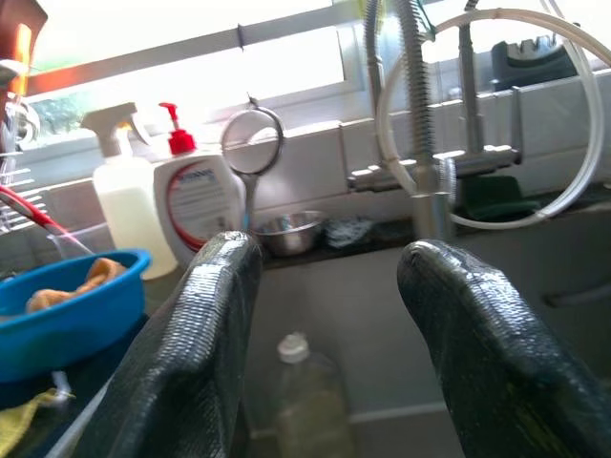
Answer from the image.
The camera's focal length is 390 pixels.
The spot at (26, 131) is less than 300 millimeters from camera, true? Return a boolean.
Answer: false
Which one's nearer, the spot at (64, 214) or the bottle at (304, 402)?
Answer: The bottle at (304, 402), it seems.
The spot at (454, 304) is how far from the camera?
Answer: Roughly 73 millimeters.
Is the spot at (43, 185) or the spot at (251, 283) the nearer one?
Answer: Looks like the spot at (251, 283).
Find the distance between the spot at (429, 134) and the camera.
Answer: That's 230 millimeters.
